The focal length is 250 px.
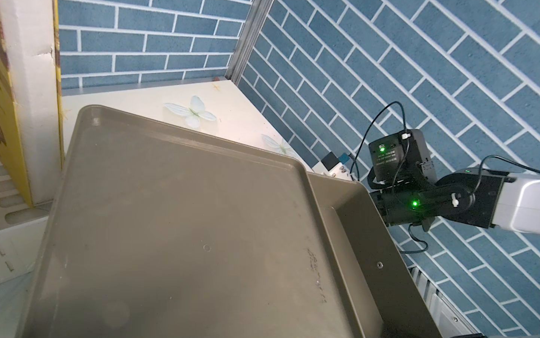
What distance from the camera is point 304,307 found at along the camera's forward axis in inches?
6.74

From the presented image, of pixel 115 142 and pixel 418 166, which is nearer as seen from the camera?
pixel 115 142

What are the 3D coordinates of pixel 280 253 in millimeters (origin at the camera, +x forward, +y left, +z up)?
(190, -8, -63)

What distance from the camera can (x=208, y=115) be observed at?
600 mm

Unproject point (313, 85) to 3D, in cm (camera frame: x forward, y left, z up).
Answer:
(69.3, -11.0, 19.6)

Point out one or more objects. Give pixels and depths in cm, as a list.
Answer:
- cabinet (196, 237): 16.3 cm

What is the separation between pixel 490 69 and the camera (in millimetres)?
497

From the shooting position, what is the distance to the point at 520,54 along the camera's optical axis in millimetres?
473

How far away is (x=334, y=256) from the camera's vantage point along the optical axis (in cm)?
21.0

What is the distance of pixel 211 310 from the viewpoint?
5.45 inches

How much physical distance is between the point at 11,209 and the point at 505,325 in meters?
0.97

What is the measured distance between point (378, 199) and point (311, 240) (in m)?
0.21

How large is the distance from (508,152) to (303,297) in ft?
1.79

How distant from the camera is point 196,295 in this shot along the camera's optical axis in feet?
0.46

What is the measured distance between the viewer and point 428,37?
0.54 m

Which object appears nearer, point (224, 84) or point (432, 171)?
point (432, 171)

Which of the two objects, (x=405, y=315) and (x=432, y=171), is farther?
(x=432, y=171)

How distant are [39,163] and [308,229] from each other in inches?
11.49
